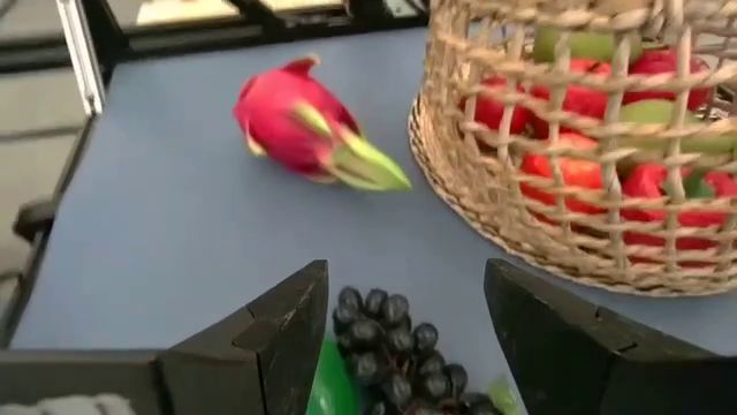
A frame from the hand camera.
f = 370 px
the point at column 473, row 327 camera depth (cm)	27.5
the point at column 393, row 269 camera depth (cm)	30.7
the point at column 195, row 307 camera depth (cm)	28.7
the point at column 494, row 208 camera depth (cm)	29.3
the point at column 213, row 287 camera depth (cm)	29.8
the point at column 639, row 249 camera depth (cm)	22.4
